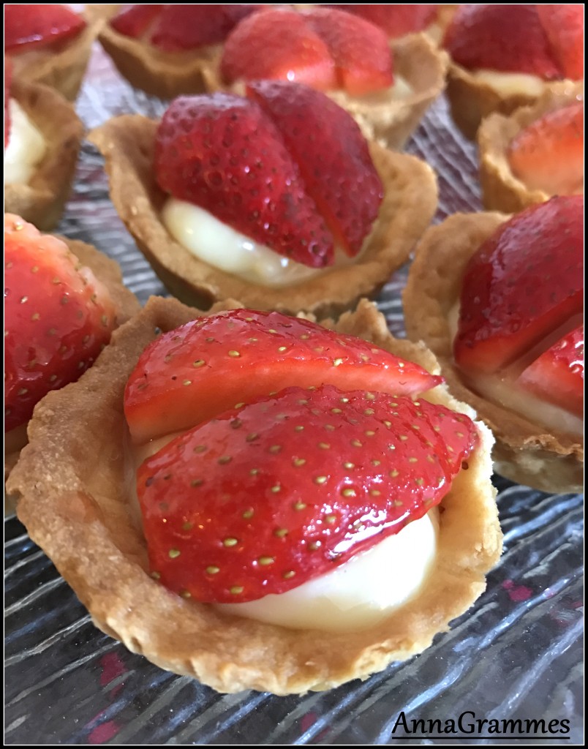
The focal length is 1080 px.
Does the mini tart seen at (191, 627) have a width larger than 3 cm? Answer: yep
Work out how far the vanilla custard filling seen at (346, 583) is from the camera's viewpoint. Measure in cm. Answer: The depth is 12.0 cm.
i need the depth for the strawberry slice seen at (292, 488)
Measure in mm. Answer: Roughly 115 mm from the viewpoint.
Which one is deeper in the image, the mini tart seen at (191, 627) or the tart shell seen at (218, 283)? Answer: Farther: the tart shell
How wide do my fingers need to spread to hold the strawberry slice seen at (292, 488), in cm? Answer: It's about 2.0 cm across.
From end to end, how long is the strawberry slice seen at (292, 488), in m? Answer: It's 0.038 m long.
